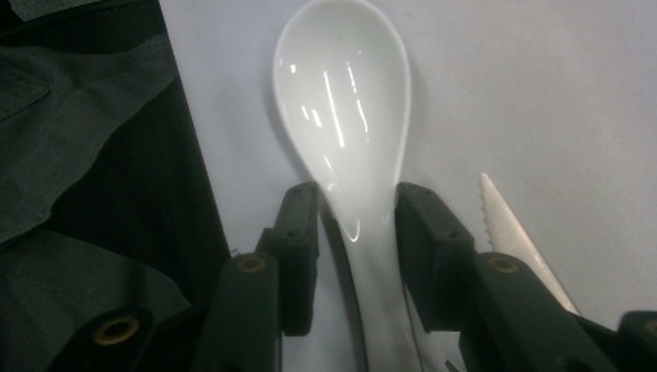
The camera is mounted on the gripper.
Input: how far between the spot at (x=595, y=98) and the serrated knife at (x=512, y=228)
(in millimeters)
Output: 57
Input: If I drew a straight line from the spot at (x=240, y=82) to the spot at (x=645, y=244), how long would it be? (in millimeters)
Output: 148
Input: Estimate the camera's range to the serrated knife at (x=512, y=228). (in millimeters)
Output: 110
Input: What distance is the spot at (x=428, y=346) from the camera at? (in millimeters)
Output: 89
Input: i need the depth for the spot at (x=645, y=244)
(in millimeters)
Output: 109
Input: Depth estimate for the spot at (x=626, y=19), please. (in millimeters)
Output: 124
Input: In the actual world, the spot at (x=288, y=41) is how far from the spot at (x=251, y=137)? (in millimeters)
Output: 35
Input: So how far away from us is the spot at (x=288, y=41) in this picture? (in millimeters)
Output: 104
